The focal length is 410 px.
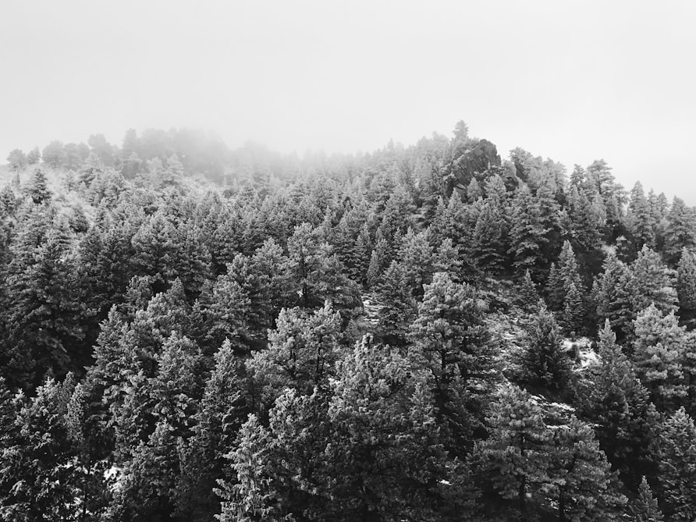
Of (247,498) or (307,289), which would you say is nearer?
(247,498)

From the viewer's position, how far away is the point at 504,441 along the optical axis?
2556cm

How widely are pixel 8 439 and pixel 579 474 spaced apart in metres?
32.8

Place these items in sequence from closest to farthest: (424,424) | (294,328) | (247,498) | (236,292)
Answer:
(247,498)
(424,424)
(294,328)
(236,292)

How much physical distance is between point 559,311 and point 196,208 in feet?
184

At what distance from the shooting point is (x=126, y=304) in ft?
119

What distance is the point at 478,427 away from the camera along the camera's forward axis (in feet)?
96.2

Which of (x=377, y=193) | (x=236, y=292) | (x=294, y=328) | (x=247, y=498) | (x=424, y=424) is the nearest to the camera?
(x=247, y=498)

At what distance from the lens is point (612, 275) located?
53129 mm

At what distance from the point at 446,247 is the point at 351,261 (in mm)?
14015

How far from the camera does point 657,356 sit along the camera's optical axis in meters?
39.7

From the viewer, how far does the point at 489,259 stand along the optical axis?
63210 mm

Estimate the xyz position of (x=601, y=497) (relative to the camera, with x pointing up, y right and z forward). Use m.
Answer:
(-14.98, 16.02, 26.04)

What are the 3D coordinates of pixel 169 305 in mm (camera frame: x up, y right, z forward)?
(-3879, -15544, 34982)

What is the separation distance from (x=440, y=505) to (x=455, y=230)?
139 feet

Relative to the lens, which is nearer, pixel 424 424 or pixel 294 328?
pixel 424 424

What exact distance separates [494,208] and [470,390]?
1614 inches

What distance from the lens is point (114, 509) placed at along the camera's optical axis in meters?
22.5

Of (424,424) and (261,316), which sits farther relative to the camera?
(261,316)

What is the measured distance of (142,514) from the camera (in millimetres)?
23166

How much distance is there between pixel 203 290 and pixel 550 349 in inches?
1422

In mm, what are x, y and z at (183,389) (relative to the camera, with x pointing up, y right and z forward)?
(-8820, -11260, 27525)

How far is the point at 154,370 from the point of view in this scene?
2991 centimetres
